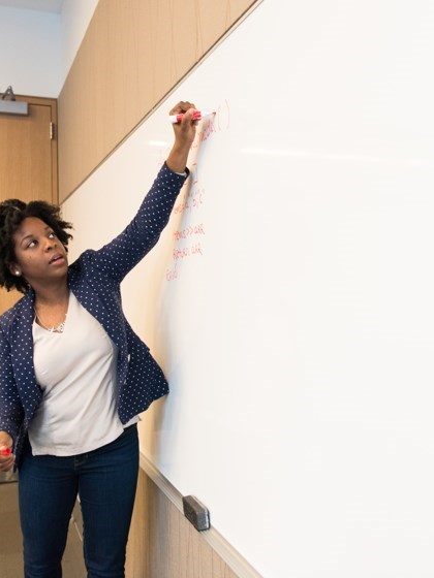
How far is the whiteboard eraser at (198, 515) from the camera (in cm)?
127.4
